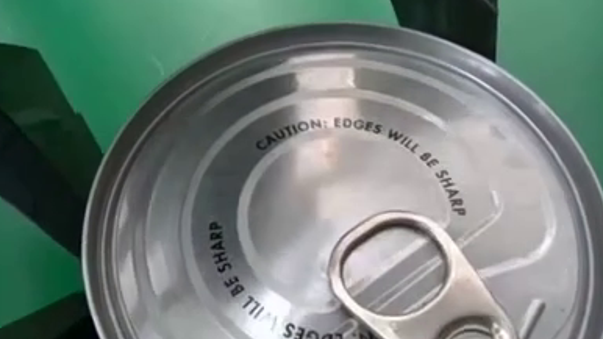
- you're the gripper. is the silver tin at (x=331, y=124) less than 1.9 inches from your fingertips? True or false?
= true
